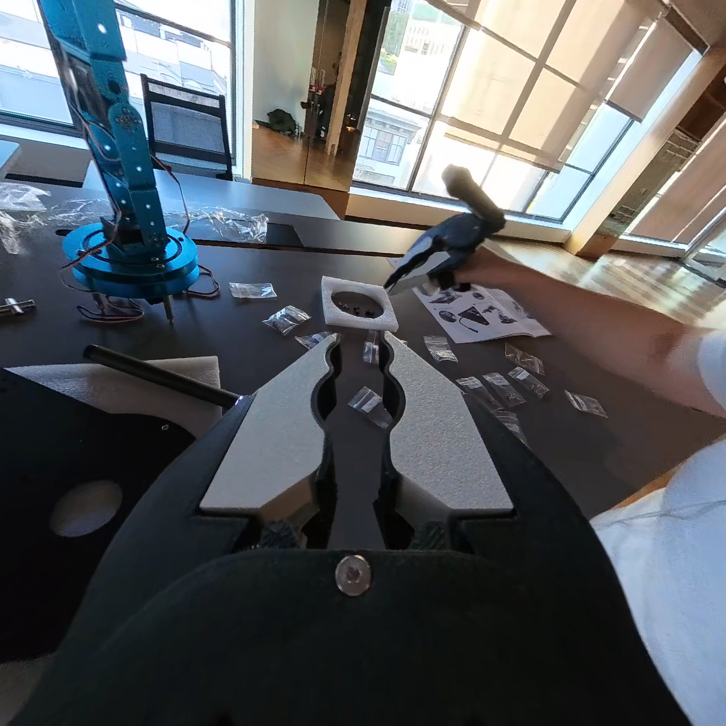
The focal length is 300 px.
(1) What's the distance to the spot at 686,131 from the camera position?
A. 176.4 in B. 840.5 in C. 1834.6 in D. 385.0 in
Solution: A
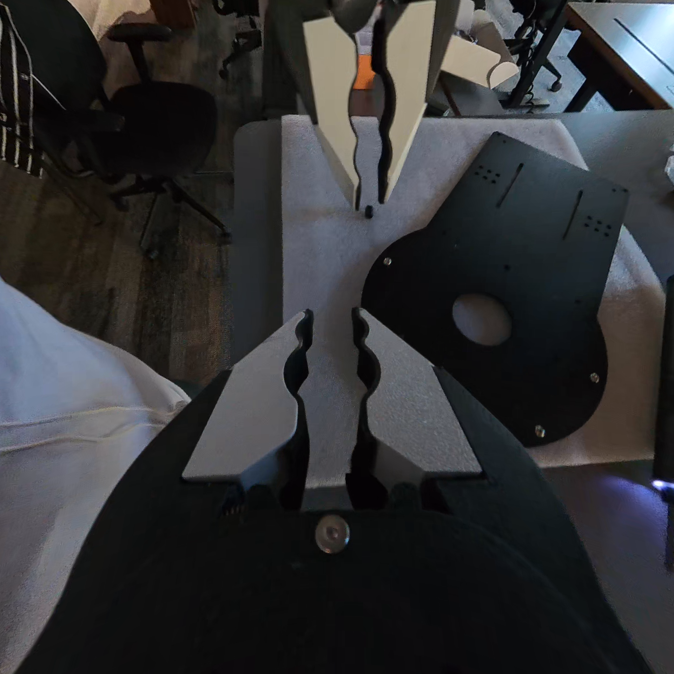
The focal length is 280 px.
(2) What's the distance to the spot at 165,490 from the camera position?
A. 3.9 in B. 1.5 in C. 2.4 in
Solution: C
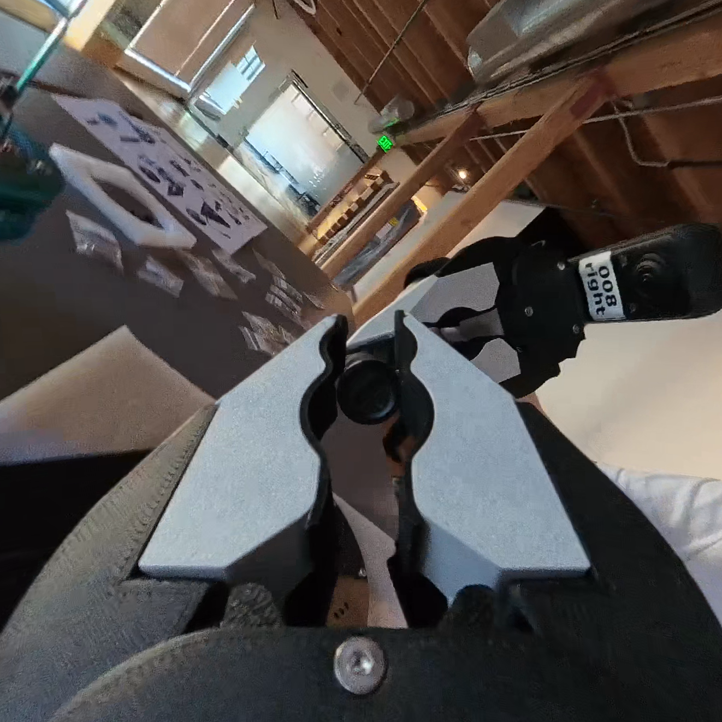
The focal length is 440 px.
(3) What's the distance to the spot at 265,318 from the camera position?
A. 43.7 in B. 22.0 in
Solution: B
